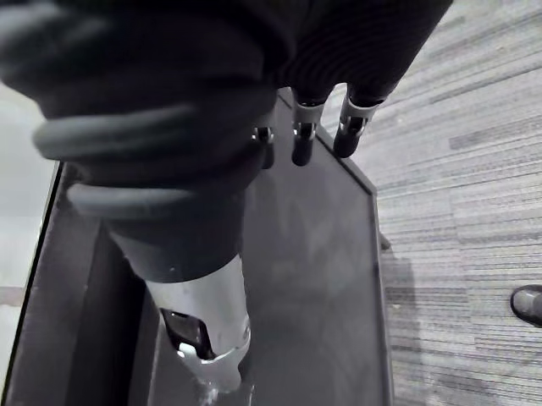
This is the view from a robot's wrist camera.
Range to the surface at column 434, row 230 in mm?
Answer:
578
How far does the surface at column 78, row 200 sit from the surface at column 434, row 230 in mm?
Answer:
676
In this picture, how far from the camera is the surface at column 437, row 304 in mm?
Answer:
537
